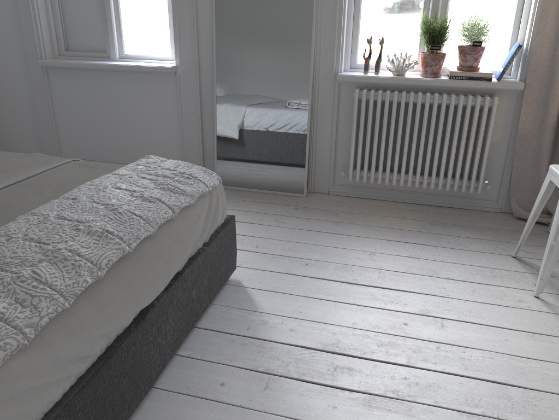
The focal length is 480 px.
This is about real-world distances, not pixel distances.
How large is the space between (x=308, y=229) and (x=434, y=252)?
715 mm

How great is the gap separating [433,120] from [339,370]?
1.78 meters

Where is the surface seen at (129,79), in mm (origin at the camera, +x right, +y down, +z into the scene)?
(-1089, -935, 3507)

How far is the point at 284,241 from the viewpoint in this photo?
2684mm

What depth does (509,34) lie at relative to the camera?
288 centimetres

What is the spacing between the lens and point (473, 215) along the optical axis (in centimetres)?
307

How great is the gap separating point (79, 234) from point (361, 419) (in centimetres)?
103

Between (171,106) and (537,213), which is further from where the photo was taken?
(171,106)

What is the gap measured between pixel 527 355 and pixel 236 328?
112 centimetres

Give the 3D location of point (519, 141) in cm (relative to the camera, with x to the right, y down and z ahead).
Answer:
(144, -40, 290)

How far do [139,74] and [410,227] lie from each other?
7.10 ft

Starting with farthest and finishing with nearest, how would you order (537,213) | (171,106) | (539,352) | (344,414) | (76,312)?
1. (171,106)
2. (537,213)
3. (539,352)
4. (344,414)
5. (76,312)

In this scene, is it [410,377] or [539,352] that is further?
[539,352]

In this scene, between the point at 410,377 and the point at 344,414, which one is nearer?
the point at 344,414

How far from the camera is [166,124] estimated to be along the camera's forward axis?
11.7ft

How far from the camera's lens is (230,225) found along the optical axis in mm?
2176

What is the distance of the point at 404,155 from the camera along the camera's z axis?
3.05 meters

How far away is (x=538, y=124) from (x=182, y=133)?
2.34 meters

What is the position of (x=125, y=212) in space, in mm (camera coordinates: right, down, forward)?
(-485, 13, 1524)

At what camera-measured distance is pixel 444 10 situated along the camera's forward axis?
9.53 ft

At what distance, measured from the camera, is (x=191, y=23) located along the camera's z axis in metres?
3.22

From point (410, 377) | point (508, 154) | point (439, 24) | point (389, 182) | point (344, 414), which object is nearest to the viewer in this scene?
point (344, 414)

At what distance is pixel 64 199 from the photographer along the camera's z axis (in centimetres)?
159
